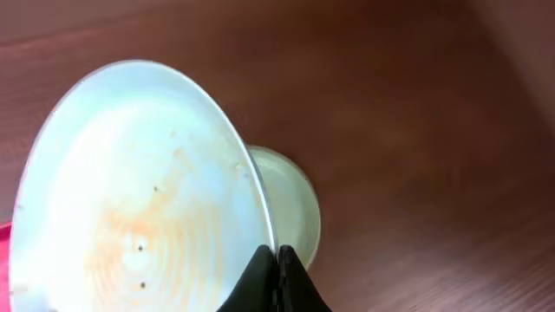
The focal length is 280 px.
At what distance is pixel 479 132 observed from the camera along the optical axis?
43.8 centimetres

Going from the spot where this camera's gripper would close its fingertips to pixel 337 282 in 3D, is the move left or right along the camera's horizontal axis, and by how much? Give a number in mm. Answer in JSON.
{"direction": "right", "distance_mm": 79}

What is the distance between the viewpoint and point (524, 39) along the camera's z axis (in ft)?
1.625

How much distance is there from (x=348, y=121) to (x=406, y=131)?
0.091 meters

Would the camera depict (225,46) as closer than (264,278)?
No

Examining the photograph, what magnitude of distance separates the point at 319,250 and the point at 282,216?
65 mm

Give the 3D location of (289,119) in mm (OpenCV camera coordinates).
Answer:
(20, -51, 404)

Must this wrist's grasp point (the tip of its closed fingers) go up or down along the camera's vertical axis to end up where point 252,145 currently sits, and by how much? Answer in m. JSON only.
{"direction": "up", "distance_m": 0.048}

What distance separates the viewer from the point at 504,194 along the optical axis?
1.358ft

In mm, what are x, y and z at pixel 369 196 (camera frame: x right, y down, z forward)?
(131, 57, 388)

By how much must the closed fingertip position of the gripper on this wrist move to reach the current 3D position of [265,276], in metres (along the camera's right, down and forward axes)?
(-0.002, -0.004, -0.023)

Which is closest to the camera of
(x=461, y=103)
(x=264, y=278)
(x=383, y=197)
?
(x=264, y=278)

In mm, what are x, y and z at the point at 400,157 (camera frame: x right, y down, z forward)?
(183, 3, 410)

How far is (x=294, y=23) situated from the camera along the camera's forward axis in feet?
1.477

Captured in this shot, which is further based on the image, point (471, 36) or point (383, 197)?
point (471, 36)

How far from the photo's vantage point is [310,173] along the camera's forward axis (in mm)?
386

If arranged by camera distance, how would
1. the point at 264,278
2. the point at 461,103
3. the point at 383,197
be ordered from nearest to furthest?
1. the point at 264,278
2. the point at 383,197
3. the point at 461,103

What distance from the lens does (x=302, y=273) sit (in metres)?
0.071

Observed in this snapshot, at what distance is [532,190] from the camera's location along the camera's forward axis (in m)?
0.421

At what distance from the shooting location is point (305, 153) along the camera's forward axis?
39.3 cm

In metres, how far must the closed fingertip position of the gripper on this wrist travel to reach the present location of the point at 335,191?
0.301

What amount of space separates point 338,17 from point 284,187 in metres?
0.303

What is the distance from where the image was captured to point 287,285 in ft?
0.216

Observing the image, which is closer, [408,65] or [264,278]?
[264,278]

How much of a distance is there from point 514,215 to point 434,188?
0.127 meters

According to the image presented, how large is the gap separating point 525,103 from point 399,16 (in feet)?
0.838

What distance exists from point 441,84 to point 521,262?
11.09 inches
